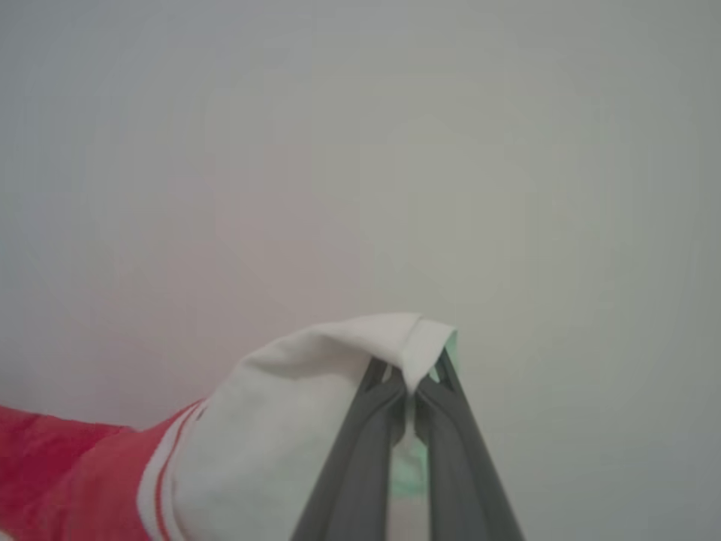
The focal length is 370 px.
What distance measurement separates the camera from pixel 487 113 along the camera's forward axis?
9.12 inches

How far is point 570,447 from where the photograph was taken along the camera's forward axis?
215 mm

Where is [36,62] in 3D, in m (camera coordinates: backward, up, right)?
(-0.300, 0.158, -0.245)

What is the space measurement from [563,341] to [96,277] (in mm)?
308

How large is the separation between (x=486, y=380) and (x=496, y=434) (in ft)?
0.118

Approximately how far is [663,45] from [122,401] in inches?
17.17

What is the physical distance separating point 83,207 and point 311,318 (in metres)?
0.173

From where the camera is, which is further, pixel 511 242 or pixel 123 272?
pixel 123 272

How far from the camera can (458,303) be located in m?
0.220

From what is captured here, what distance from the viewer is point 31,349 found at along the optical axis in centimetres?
29.4

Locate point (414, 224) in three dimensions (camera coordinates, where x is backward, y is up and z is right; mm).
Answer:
(-223, 28, 32)

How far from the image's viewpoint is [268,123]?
24.8 cm

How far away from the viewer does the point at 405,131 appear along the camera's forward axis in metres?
0.236

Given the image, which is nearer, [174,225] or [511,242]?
[511,242]

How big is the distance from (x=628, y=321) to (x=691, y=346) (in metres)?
0.039

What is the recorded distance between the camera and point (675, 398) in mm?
197

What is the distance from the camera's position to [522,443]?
222mm

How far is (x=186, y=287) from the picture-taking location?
0.259 metres

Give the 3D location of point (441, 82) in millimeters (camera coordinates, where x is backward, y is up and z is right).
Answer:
(-244, 126, 54)

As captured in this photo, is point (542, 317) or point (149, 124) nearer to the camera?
point (542, 317)

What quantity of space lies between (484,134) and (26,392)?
0.380 meters
